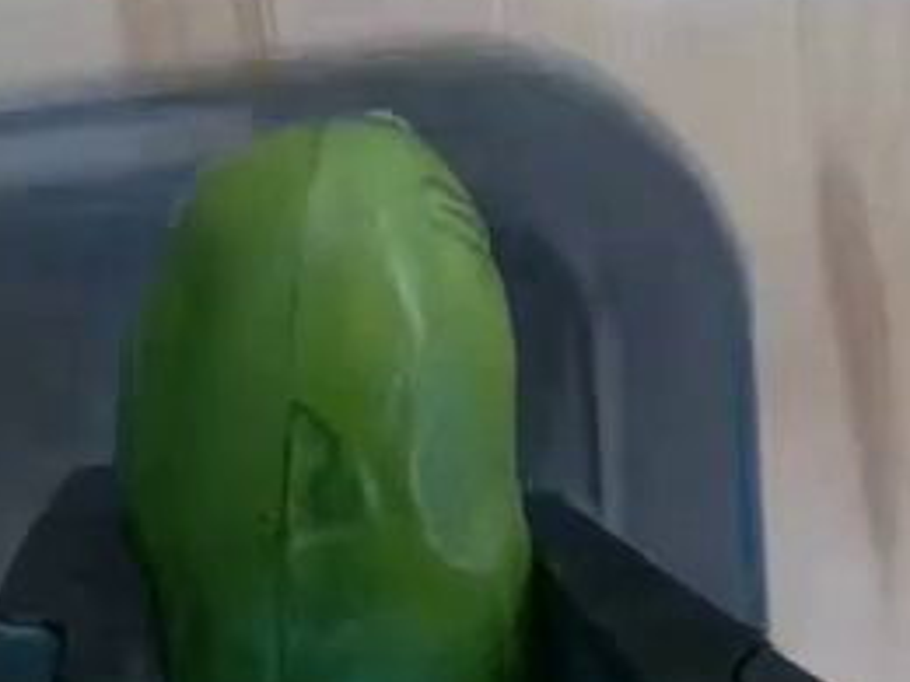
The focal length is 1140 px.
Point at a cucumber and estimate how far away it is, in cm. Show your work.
Pixel: (334, 529)
Edge pixels: (145, 578), (528, 541)
Size in the image = sqrt((528 - 145)^2 + (578 - 541)^2) = 385 px
Real size ≈ 2.8 cm
Depth = focal length * real size / size in the image = 1140 * 2.8 / 385 = 8.3 cm
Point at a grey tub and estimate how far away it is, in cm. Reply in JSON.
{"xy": [621, 250], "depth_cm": 16.8}
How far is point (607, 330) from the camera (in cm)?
16.9
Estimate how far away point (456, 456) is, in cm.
8.0
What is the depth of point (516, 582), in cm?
8.4
